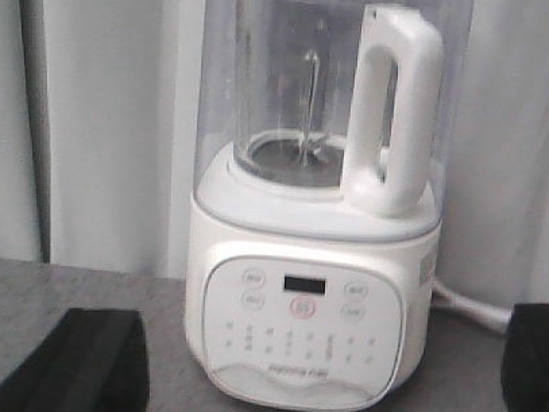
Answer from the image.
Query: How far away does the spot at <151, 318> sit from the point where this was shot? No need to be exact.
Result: 65 cm.
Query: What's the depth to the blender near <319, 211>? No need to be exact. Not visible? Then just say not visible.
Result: 49 cm.
